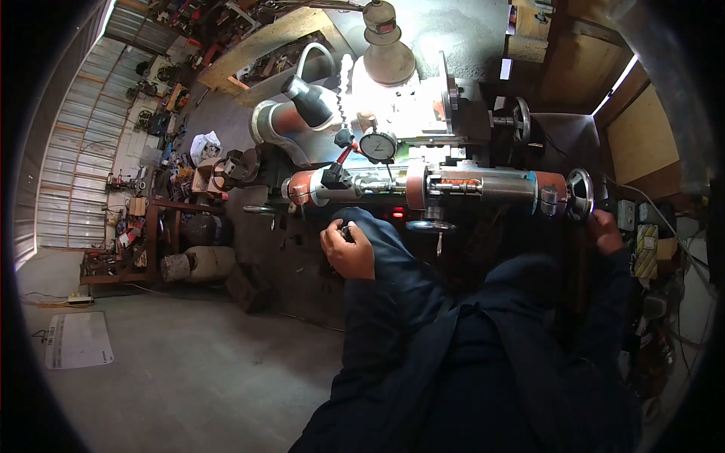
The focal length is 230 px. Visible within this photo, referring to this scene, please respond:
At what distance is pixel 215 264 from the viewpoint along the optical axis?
142.0 centimetres

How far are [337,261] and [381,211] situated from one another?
13.83 inches

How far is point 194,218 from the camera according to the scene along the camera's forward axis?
142.6 centimetres

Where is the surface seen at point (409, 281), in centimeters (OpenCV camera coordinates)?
(8.7, 10.8, 49.3)

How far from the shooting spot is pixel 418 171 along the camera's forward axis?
0.388 metres

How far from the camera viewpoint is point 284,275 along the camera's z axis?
138.6 centimetres

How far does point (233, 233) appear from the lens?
1.607 metres

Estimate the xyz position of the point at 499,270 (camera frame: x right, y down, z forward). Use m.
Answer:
(0.335, 0.100, 0.530)

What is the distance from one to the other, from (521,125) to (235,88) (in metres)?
1.022

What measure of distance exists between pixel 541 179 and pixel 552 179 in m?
0.024

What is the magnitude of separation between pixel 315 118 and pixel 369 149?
132 millimetres

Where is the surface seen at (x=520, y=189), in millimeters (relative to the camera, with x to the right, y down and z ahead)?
(259, -72, 333)

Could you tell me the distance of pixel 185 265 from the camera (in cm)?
122.2

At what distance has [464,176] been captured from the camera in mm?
418

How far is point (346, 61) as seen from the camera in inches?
12.57

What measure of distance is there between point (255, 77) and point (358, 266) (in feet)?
7.421

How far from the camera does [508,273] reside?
508mm
